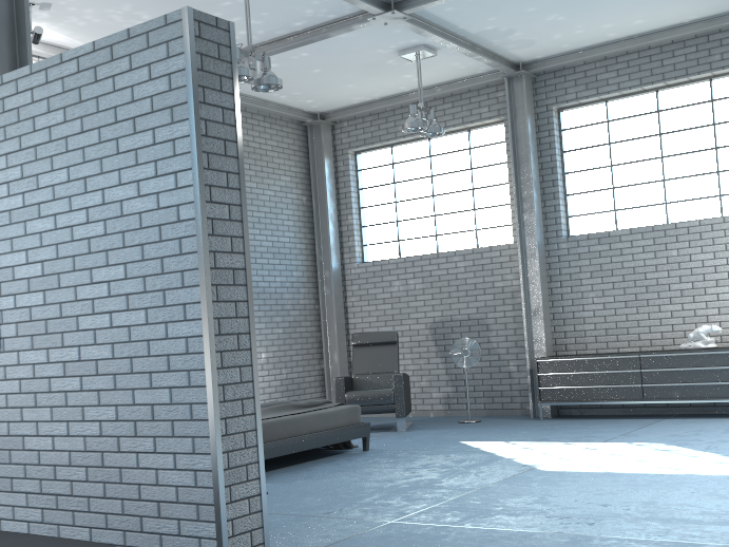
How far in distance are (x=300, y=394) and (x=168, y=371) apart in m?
7.82

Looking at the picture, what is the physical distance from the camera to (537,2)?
8.86 metres

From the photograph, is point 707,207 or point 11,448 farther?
point 707,207

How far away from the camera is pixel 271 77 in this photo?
763 cm

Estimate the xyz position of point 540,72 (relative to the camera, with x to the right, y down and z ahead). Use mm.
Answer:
(2006, -2293, 10960)

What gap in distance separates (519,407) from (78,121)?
302 inches

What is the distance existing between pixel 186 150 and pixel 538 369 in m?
7.03

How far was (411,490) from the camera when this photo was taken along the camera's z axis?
20.3 feet

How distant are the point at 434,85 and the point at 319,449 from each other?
4.86m

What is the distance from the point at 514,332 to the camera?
1106 cm

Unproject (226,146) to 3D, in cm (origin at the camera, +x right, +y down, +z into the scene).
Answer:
(-61, -56, 415)

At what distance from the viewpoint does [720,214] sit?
10.1 metres

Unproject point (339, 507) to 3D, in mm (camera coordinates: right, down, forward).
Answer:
(-155, 1439, 5710)

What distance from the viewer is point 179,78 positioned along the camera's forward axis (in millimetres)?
4044

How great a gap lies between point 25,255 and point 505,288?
7334mm

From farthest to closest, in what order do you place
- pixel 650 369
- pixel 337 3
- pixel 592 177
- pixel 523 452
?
pixel 592 177, pixel 650 369, pixel 337 3, pixel 523 452

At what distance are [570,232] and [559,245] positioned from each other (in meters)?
0.23

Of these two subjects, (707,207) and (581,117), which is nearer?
(707,207)

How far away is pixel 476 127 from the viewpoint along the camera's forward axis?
37.9 ft

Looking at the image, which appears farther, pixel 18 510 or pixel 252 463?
pixel 18 510

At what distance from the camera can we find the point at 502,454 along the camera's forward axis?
769 centimetres

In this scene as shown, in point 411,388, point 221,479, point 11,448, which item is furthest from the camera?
point 411,388

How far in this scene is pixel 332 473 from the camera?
7183 millimetres
